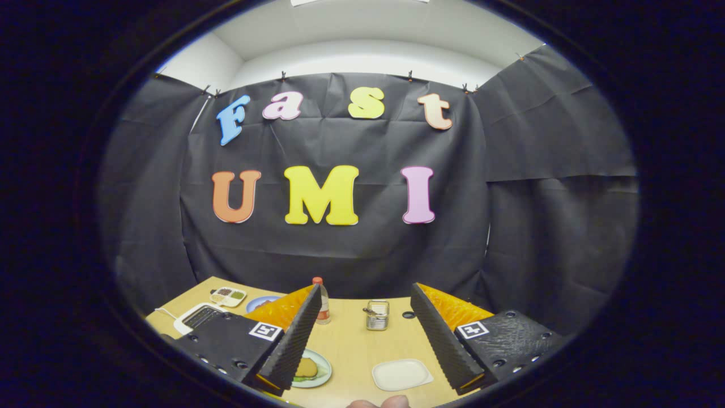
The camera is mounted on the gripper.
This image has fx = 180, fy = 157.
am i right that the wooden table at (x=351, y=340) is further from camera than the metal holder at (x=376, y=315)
No.
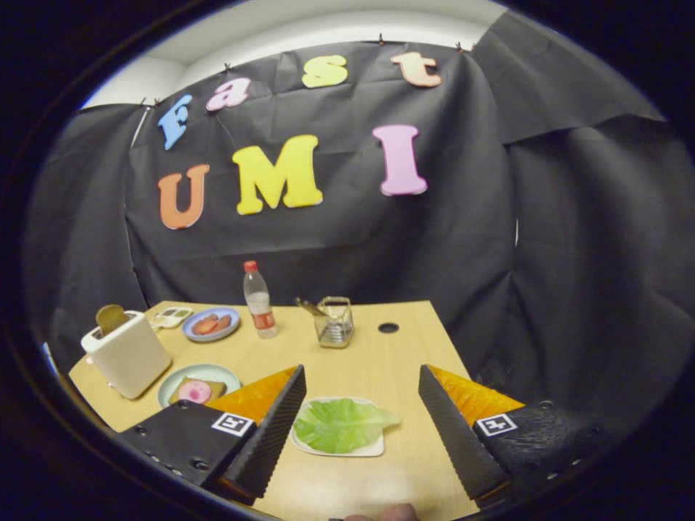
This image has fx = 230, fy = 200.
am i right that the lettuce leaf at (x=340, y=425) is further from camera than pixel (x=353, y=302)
No.
